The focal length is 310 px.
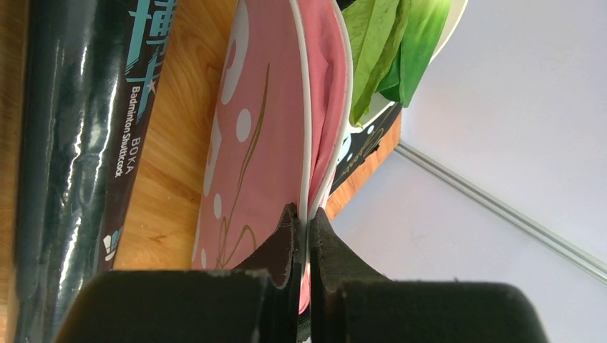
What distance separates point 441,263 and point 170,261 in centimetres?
68.1

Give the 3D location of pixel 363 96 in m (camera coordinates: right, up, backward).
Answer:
(0.066, 0.095, -0.374)

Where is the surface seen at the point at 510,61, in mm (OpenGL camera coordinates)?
(317, 178, -483)

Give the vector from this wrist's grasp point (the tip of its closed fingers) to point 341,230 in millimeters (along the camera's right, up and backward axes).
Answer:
(92, -143, -732)

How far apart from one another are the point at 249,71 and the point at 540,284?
0.895 meters

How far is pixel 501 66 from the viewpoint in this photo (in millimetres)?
499

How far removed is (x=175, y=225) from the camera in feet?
1.228

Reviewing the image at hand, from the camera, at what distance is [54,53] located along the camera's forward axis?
0.504ft

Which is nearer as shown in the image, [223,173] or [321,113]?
[321,113]

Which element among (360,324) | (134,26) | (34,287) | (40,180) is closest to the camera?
(360,324)

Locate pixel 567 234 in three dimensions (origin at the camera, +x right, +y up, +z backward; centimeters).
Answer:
(62.5, -14.6, -73.7)

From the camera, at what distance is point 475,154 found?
0.737 m

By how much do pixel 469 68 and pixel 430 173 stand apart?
1.359 ft

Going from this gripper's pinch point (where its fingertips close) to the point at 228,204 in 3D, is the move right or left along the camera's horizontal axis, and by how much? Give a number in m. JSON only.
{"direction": "left", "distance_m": 0.057}

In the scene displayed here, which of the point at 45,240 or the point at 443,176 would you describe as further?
the point at 443,176

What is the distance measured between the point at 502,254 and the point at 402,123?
429 millimetres

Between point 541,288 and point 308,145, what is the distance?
35.27 inches

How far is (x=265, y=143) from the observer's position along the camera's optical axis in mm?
163

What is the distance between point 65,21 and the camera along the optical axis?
14.7 centimetres

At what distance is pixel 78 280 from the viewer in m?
0.227

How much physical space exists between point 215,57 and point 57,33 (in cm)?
14.2

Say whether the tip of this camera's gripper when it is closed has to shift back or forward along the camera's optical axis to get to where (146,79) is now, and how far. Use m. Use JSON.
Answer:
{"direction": "forward", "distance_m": 0.031}

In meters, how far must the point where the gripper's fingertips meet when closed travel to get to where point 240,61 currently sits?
0.111

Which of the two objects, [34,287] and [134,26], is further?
[34,287]

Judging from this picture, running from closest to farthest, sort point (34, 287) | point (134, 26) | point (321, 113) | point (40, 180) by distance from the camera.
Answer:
point (321, 113) < point (134, 26) < point (40, 180) < point (34, 287)

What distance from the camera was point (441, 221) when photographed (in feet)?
2.805

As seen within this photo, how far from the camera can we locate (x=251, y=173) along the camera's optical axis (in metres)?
0.182
